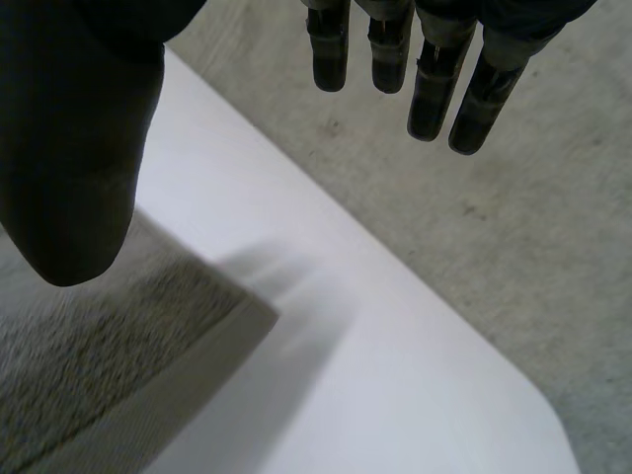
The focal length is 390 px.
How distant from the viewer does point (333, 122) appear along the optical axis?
516 millimetres

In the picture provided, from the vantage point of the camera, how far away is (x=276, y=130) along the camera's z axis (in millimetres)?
546

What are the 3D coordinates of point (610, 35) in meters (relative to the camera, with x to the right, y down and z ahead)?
(0.305, -0.204, 0.395)

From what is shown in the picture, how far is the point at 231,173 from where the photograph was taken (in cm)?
42.4

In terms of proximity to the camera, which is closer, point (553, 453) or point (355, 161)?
point (553, 453)

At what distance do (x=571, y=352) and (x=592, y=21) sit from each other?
1.215ft

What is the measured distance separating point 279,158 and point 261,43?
16.0 centimetres

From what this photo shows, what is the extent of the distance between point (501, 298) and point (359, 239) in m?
0.191

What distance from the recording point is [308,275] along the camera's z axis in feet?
1.253

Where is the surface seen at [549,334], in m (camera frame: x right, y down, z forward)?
(0.290, 0.123, 0.472)

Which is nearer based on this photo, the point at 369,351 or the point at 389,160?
the point at 369,351

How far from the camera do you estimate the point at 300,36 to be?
0.509m

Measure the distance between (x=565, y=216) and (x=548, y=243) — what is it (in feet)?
0.115

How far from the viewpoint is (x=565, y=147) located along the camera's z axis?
42.8 centimetres

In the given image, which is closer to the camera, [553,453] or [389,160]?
[553,453]

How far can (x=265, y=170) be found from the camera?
475mm

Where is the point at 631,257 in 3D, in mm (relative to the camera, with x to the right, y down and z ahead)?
(353, 26, 427)

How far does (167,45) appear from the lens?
0.584 m

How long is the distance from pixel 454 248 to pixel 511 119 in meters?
0.164

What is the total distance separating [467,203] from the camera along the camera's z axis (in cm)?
47.7

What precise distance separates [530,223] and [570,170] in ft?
0.233
